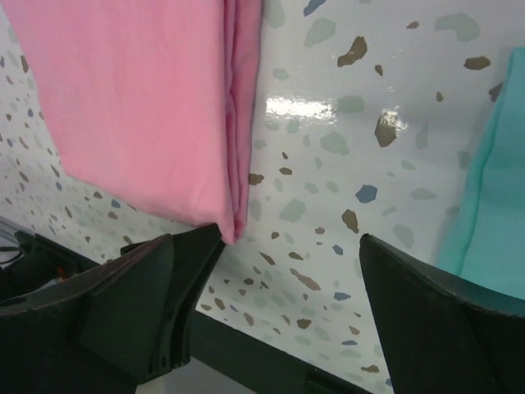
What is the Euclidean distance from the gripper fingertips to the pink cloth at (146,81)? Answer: About 0.167 meters
